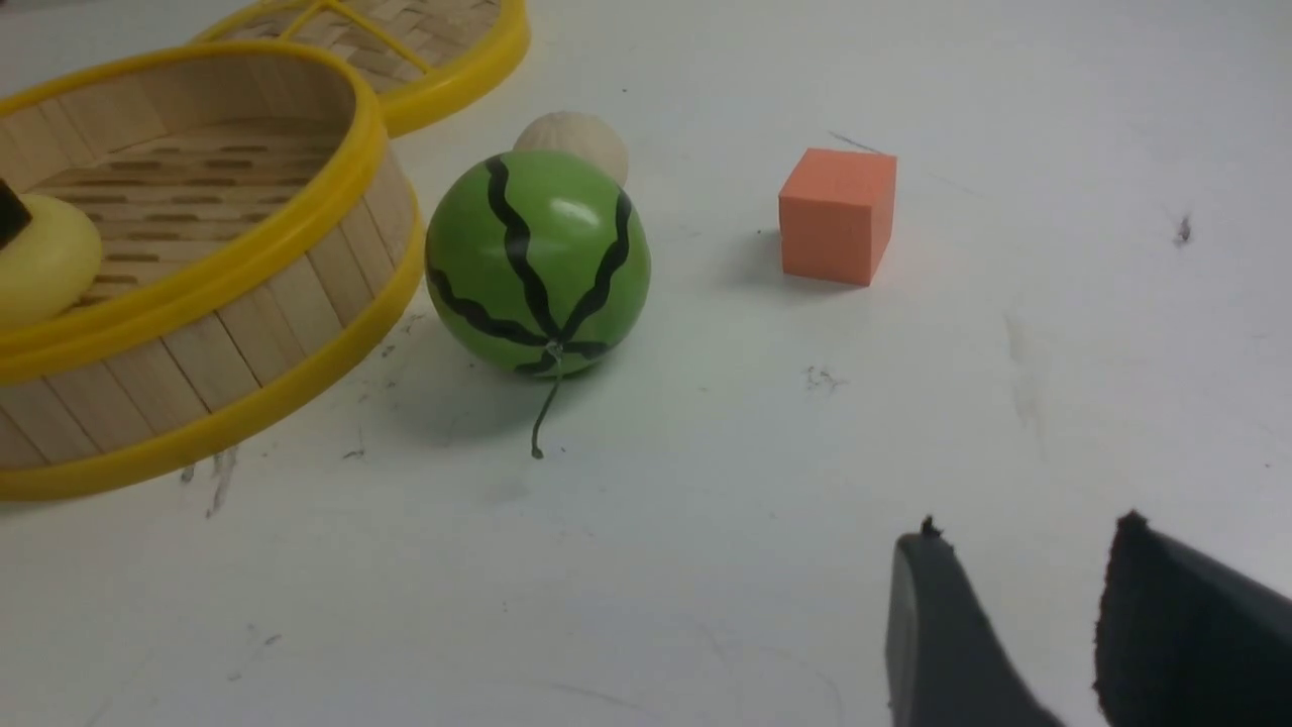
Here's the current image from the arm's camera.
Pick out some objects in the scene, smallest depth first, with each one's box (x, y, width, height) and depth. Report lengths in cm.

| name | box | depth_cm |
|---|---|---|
| green toy watermelon | [426, 150, 225, 307] | 27.6 |
| orange block | [779, 148, 118, 138] | 30.8 |
| beige ball | [514, 111, 115, 75] | 37.8 |
| round bamboo steamer basket | [0, 41, 422, 459] | 39.4 |

